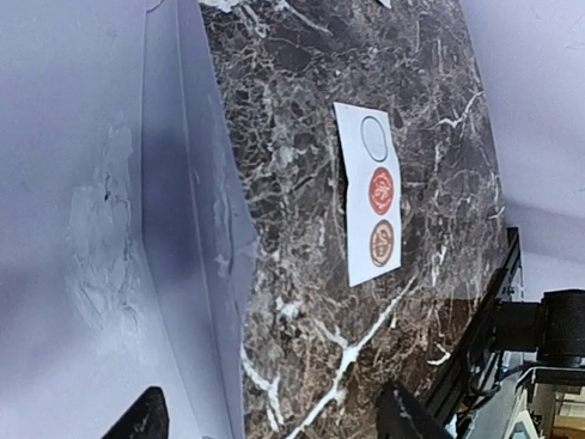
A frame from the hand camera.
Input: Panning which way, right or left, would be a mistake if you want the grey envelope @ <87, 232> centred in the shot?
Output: right
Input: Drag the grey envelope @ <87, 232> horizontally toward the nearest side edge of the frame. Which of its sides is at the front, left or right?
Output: left
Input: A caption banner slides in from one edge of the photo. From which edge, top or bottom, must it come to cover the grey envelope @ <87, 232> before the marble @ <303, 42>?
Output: bottom
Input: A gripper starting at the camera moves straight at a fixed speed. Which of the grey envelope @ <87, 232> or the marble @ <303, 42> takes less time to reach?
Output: the grey envelope
